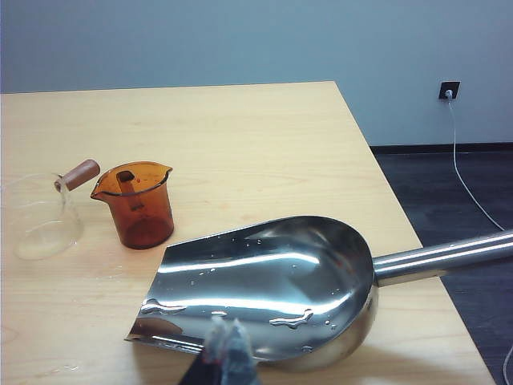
> Distance from the jaw tips to the amber mug along the approach axis?
18.5 centimeters ahead.
> Would the gripper have to move left or right to meet the amber mug?
I'm going with left.
